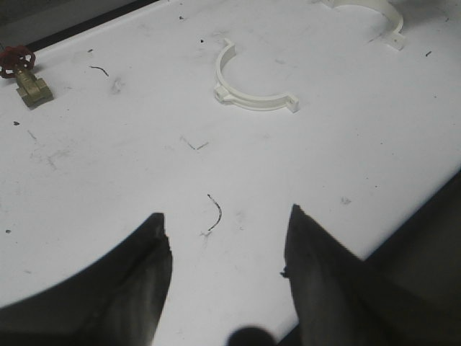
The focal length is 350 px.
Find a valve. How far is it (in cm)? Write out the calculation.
Pixel: (16, 59)
Endpoints: (9, 46), (34, 103)
Span in the image = √((34 − 9)² + (103 − 46)²) = 62 px
Actual span ≈ 7.4 cm
Depth = focal length × actual span ÷ span in the image = 350 × 7.4 ÷ 62 = 41.8 cm
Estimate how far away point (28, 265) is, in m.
0.343
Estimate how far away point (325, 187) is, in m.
0.396
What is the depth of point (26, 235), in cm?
36.0
